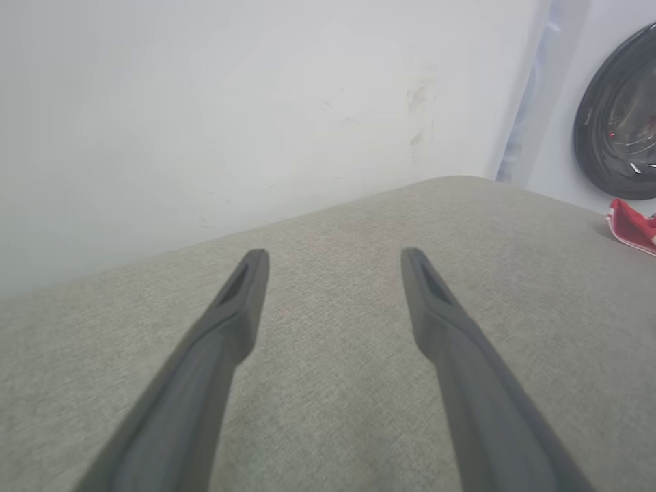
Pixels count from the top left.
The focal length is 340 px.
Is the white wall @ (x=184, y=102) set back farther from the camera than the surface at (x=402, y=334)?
Yes

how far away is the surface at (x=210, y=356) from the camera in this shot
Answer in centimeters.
~7.1 cm

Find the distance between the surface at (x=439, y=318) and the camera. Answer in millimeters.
~76 mm

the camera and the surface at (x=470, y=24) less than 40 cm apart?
No

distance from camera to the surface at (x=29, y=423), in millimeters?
~153 mm

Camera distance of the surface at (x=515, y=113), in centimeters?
~94.2 cm

